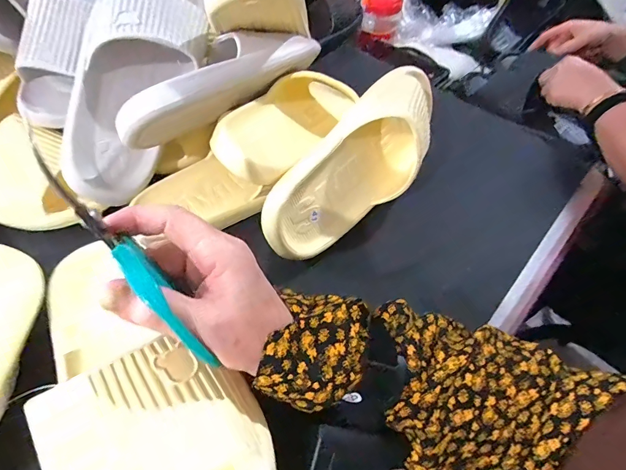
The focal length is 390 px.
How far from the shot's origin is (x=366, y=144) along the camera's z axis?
1.302 ft

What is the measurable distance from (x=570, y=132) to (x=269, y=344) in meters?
0.704

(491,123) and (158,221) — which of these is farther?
(491,123)

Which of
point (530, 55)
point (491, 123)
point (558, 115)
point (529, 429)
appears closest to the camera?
point (529, 429)

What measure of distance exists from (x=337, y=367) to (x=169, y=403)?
94 mm

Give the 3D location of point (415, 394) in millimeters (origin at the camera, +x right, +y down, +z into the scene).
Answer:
(64, 100, 242)

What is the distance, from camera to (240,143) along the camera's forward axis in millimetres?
341

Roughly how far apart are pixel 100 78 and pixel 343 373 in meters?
0.356

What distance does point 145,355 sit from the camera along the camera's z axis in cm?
21.1

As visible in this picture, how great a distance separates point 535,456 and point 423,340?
93mm

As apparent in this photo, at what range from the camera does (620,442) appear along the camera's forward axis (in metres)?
0.224

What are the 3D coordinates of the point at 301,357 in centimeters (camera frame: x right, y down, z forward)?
(-0.7, 7.2, 22.8)

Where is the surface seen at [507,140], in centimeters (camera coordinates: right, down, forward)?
(26.3, -12.7, 52.1)

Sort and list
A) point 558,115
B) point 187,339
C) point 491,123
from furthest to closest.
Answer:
point 558,115
point 491,123
point 187,339

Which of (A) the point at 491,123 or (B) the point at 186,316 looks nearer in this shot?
(B) the point at 186,316

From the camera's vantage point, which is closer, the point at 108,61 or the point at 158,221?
the point at 158,221

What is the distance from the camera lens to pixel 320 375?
0.740ft

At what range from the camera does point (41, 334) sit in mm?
267

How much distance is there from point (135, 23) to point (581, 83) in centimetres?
66.9

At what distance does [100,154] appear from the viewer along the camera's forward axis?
38.1 centimetres

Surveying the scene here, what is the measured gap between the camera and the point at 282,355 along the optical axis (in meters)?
0.220

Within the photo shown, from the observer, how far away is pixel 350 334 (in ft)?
0.764

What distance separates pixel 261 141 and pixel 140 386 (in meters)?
0.238
